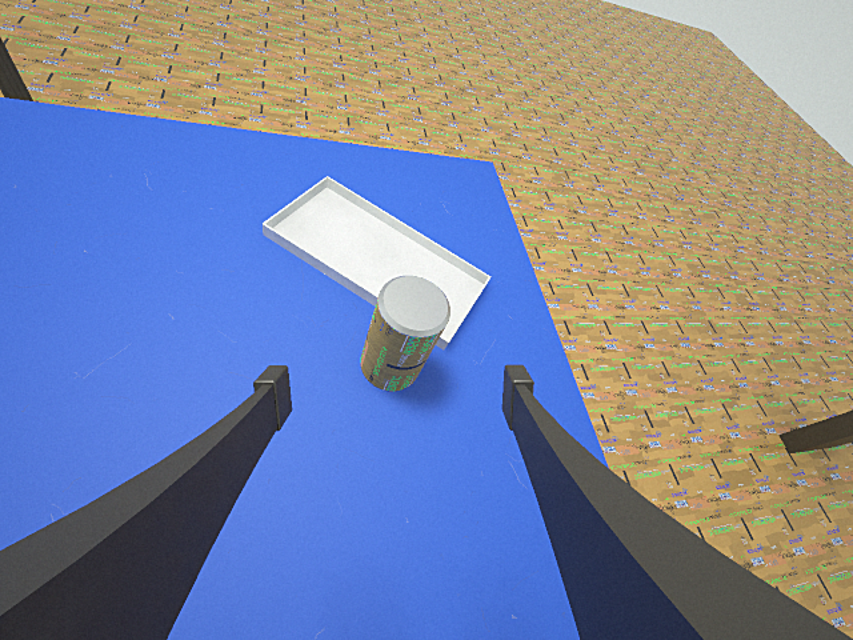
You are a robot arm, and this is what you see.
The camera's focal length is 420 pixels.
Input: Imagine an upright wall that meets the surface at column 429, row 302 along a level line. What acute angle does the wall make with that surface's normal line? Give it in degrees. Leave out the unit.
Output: 0
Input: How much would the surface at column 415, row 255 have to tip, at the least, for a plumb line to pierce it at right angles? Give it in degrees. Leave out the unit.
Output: 0
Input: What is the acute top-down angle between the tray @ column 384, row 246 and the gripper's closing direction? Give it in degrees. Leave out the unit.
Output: 30
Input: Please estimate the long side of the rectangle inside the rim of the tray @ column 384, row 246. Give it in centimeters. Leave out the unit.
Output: 26.0
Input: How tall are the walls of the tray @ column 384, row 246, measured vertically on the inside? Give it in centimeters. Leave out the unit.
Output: 1.7
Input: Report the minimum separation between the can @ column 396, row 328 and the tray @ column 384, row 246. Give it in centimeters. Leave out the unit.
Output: 2.3
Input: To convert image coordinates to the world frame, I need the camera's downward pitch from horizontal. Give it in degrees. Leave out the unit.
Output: 53
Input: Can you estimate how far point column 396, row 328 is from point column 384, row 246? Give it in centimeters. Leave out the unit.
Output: 23.4
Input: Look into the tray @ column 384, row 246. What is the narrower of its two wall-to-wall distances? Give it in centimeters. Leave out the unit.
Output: 12.3
